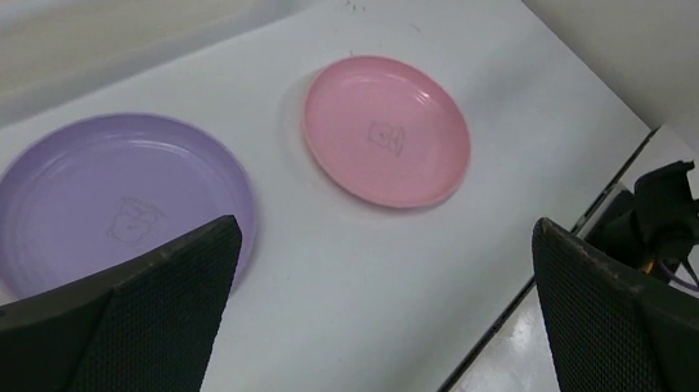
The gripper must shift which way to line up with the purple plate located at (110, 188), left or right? Left
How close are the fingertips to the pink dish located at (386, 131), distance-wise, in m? Roughly 0.44 metres
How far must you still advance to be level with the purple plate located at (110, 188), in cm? Roughly 18 centimetres
